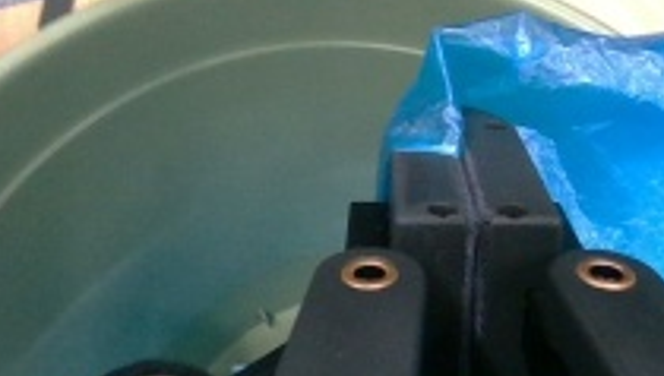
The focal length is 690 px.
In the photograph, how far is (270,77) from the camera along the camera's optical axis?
0.225 m

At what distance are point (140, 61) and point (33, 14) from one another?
0.318 meters

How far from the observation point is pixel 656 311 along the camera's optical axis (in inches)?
2.55

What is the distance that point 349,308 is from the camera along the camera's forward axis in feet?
0.226

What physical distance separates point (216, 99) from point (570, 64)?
5.16 inches

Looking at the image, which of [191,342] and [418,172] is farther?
[191,342]

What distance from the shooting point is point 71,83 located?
0.200 meters

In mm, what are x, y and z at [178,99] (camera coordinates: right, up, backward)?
(-48, 28, -220)

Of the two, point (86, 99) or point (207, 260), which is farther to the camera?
point (207, 260)

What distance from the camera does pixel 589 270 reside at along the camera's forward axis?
0.238ft

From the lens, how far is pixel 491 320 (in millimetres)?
82

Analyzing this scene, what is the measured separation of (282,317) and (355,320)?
216mm

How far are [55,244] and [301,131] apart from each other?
0.085 metres

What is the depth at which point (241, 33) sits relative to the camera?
8.38 inches

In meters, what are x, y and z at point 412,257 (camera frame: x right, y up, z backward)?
(0.010, -0.008, -0.081)

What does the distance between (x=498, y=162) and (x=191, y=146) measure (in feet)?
0.508

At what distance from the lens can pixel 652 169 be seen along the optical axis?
117 millimetres

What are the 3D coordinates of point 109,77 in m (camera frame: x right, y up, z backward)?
(-0.065, 0.033, -0.205)

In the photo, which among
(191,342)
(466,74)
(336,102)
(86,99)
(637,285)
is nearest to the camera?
(637,285)

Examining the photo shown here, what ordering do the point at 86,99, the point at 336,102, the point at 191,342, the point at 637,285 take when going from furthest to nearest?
the point at 191,342, the point at 336,102, the point at 86,99, the point at 637,285

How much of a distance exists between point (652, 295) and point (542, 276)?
1.1 centimetres

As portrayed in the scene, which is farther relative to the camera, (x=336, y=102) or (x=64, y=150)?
(x=336, y=102)

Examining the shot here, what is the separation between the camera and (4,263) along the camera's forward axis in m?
0.202
